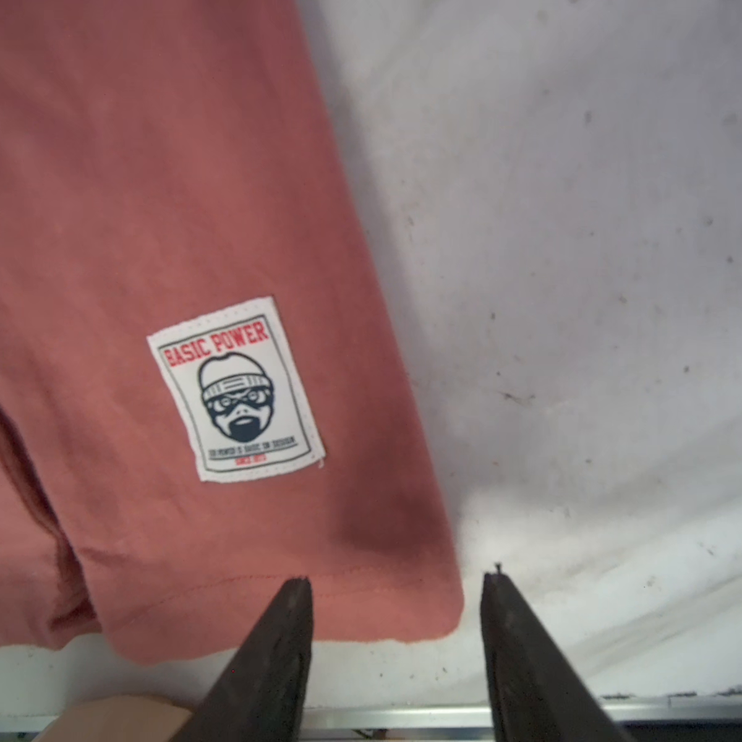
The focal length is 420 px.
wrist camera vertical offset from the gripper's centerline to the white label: Up 0.041 meters
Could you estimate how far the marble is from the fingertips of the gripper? 0.103 meters
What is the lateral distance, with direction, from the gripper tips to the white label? Left 0.044 meters
